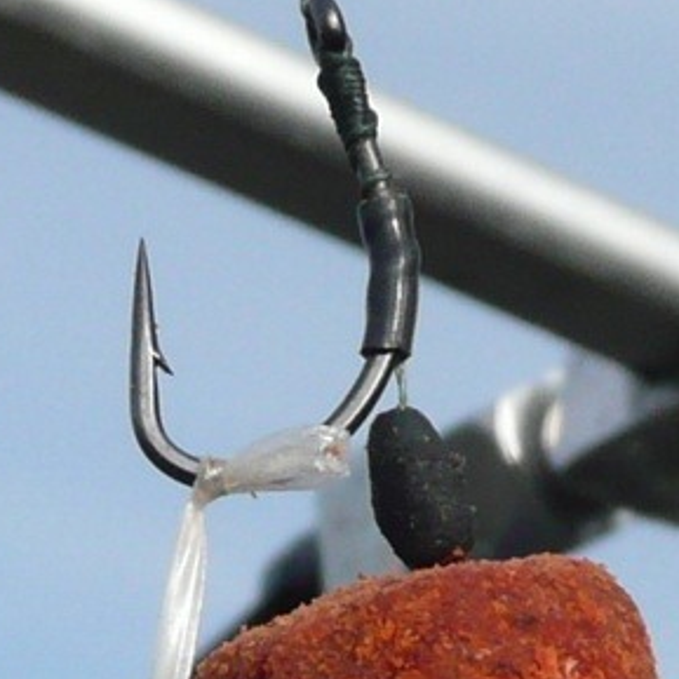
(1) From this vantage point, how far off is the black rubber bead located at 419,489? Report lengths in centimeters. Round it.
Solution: 15 centimeters
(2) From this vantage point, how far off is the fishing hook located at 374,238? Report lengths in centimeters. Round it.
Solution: 15 centimeters
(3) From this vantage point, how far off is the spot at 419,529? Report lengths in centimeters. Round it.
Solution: 15 centimeters
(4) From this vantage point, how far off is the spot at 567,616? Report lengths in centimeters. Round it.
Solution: 15 centimeters
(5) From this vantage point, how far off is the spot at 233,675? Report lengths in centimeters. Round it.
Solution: 15 centimeters
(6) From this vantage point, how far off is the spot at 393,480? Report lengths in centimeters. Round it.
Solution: 15 centimeters
